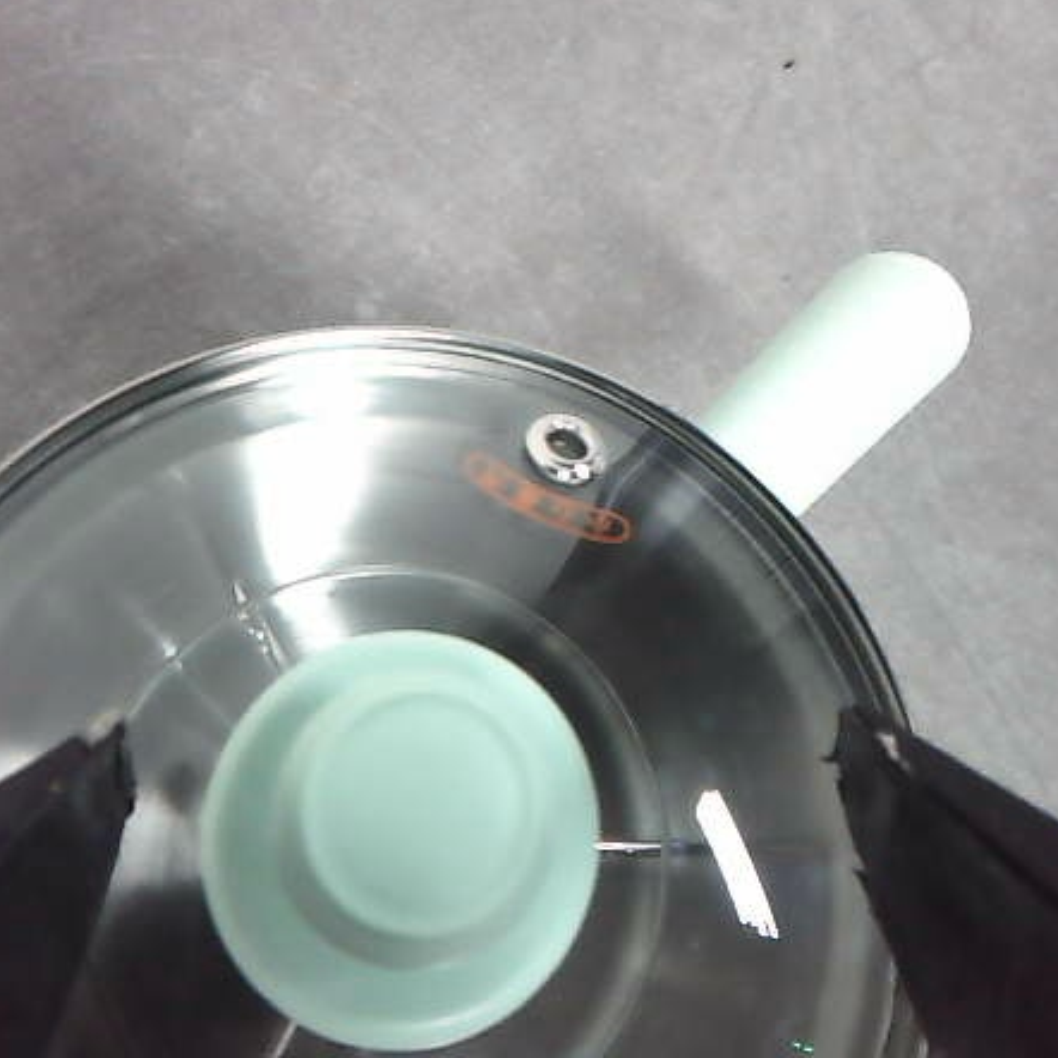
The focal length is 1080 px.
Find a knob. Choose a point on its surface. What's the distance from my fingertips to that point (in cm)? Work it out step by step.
Where the fingertips would meet: pixel (495, 745), depth ≈ 12.3 cm
Knob: pixel (400, 831), depth ≈ 12.2 cm
Forward = object depth − fingertip depth = 12.2 − 12.3 = -0.1 cm
Right of the fingertips ≈ -1.1 cm
Down from the fingertips ≈ 0.9 cm
Distance = √(forward² + right² + down²) = √((-0.1)² + (-1.1)² + 0.9²) = 1.4 cm
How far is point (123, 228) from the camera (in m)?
0.341
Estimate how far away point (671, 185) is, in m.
0.375
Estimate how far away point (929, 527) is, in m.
0.343
